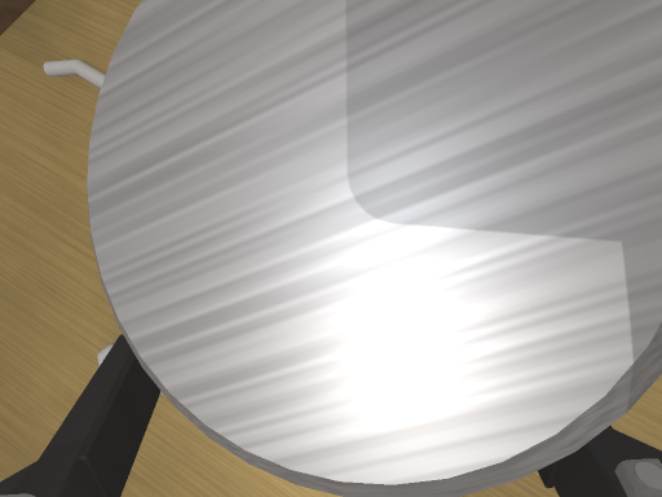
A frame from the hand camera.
In this image, the depth of the can at (387, 229) is roughly 1.5 inches.
From the lens, pixel (5, 176) is about 8.2 inches away.
The camera is separated from pixel (84, 47) by 7.7 inches.
